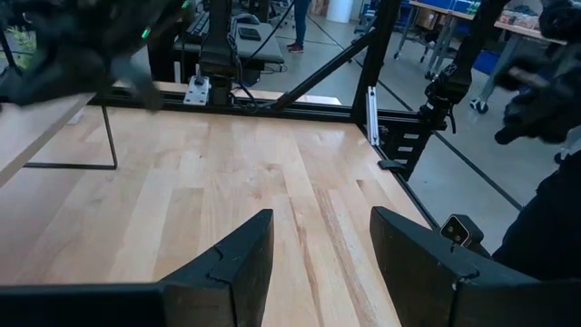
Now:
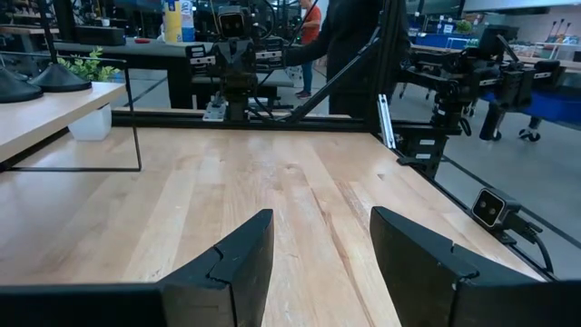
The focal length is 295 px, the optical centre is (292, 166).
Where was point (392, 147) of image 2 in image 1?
[375, 144]
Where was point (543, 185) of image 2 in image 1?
[517, 163]
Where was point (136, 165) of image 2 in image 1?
[111, 162]
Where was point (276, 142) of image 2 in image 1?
[259, 133]
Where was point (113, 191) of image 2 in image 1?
[88, 195]
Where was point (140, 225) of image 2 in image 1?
[115, 241]
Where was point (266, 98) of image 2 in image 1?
[254, 71]
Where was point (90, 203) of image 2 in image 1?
[63, 210]
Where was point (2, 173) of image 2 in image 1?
out of view
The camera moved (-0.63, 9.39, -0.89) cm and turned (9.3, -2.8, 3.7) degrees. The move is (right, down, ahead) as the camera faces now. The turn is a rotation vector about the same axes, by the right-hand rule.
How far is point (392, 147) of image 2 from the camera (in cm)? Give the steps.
In image 1: (375, 144)
Lens distortion: small
Corrected for the turn = (375, 144) rotated by (-9.3, 2.8, -3.7) degrees = (391, 186)
Disparity in y = 186 - 147 = 39 px
Pixels from centre = 186 - 166 = 20 px
Depth = (focal length × move down - pixels from centre × move ahead) / disparity = (295 × 9.39 - 20 × (-0.89)) / 39 = (2770.05 - (-17.8)) / 39 = 2787.85 / 39 = 71.5 cm
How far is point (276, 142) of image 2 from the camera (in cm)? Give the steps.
In image 1: (259, 133)
Lens distortion: small
Corrected for the turn = (259, 133) rotated by (-9.3, 2.8, -3.7) degrees = (273, 183)
Disparity in y = 183 - 142 = 41 px
Pixels from centre = 183 - 166 = 17 px
Depth = (focal length × move down - pixels from centre × move ahead) / disparity = (295 × 9.39 - 17 × (-0.89)) / 41 = (2770.05 - (-15.13)) / 41 = 2785.18 / 41 = 67.9 cm
